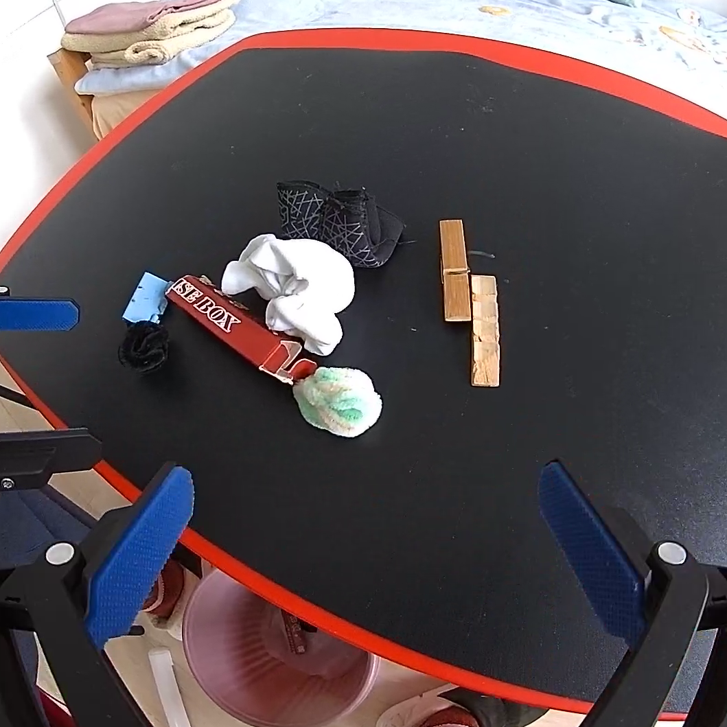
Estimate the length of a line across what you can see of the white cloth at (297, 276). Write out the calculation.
Physical size ≈ 4.3 cm
Edge pixels: (269, 329), (317, 241)
Apparent size = √((317 - 269)² + (329 - 241)²) = 100 px
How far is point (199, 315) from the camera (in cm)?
19.5
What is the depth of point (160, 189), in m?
0.284
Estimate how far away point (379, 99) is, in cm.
30.8
